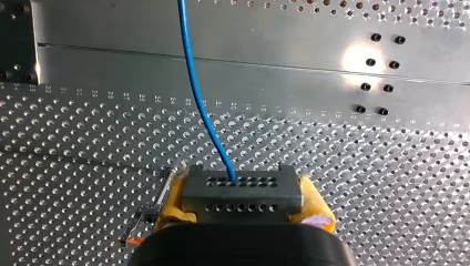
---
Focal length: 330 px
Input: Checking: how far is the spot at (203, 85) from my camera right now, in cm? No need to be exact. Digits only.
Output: 43
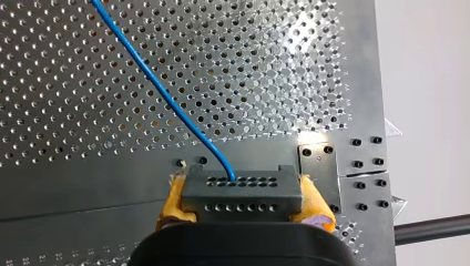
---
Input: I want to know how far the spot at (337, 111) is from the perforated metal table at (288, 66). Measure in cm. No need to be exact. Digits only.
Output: 9
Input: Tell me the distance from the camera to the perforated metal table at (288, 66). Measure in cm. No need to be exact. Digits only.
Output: 45
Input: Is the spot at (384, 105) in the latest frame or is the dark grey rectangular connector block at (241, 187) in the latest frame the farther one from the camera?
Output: spot at (384, 105) in the latest frame
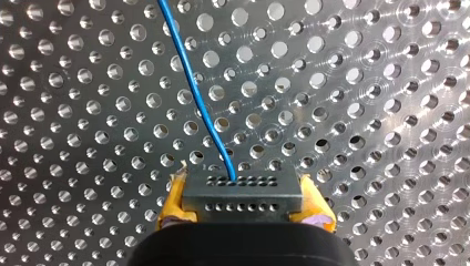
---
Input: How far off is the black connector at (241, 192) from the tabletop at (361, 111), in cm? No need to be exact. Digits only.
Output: 11
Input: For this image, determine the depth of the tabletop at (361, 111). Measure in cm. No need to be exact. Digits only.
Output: 20
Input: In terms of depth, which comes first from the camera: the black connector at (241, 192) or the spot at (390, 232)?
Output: black connector at (241, 192)
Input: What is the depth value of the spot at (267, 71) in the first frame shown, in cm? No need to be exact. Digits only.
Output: 43
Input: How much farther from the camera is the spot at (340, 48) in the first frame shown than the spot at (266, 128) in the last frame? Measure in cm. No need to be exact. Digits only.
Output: 21
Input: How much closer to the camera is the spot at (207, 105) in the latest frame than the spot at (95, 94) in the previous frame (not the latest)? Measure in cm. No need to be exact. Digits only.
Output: 22
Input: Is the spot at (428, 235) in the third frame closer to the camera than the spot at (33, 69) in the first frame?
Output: yep
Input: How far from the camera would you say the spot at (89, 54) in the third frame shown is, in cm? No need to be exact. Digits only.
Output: 20
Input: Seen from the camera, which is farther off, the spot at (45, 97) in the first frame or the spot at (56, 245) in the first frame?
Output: spot at (56, 245) in the first frame
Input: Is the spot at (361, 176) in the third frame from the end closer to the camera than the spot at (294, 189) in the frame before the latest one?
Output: nope
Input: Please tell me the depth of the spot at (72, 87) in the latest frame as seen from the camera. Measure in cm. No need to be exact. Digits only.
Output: 21
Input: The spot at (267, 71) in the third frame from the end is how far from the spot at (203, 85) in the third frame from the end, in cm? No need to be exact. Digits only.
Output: 8
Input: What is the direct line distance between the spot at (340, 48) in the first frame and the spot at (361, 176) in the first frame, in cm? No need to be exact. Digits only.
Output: 18
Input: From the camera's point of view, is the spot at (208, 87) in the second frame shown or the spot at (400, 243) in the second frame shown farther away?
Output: spot at (400, 243) in the second frame shown
